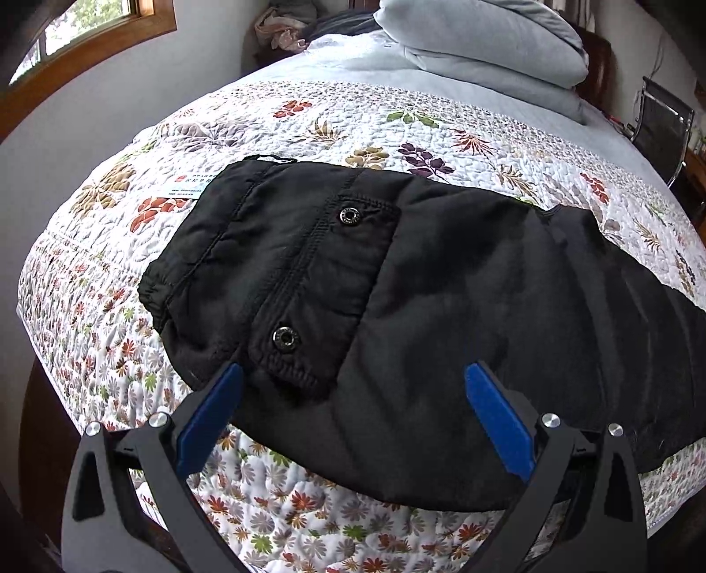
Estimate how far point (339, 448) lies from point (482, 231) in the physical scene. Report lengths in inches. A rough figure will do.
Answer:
7 in.
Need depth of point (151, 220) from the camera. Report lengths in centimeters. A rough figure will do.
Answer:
24 cm.
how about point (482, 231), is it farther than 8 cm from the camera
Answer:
Yep.
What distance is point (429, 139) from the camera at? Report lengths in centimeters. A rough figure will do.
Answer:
39 cm.
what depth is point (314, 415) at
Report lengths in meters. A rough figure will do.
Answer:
0.12 m.
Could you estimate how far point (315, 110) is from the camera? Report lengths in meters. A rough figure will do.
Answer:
0.44 m.
